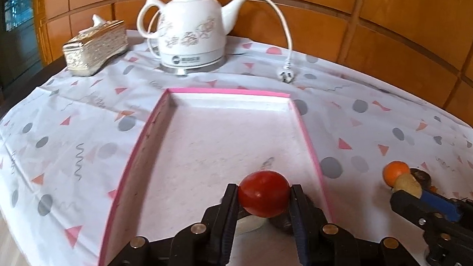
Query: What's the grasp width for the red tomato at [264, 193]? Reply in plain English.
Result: Approximately 3.0 cm.
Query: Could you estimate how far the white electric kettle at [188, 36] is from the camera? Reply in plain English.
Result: Approximately 32.2 cm.
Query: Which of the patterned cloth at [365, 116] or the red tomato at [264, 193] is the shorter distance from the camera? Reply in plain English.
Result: The red tomato is in front.
